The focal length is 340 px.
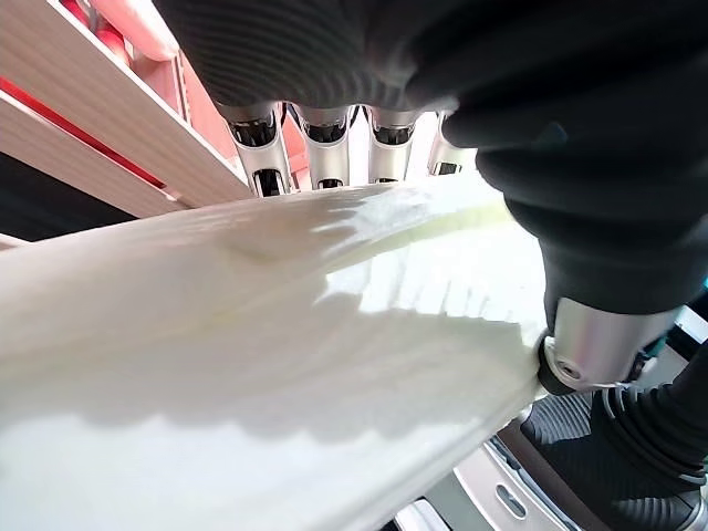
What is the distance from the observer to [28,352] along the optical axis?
7.9 centimetres

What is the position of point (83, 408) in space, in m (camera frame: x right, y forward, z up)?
(-0.062, 0.078, -0.028)

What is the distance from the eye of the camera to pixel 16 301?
0.260 ft

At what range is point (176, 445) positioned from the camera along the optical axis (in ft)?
0.26

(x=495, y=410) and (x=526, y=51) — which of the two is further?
(x=495, y=410)

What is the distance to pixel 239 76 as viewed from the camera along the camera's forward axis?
82 millimetres

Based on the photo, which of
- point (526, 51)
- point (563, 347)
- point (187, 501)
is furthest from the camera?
point (563, 347)

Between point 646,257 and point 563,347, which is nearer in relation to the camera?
point 646,257

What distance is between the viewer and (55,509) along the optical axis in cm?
6.8

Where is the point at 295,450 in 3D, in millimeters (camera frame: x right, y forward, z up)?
(-16, 84, -40)

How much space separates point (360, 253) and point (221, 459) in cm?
6.7

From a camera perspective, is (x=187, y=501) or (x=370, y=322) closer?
(x=187, y=501)

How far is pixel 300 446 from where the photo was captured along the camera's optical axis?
0.09m

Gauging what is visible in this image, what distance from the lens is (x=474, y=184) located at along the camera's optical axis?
0.434ft

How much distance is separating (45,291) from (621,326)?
13.3cm

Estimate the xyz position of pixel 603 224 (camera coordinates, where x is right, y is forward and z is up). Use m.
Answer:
(0.043, 0.061, 0.011)

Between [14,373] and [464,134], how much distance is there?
0.11m

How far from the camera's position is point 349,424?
0.09 meters

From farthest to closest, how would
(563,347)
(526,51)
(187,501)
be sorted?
(563,347), (187,501), (526,51)

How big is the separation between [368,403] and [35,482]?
0.237ft

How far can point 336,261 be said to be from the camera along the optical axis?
4.25 inches

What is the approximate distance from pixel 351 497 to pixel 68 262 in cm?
9.1

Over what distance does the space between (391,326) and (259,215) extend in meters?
0.05
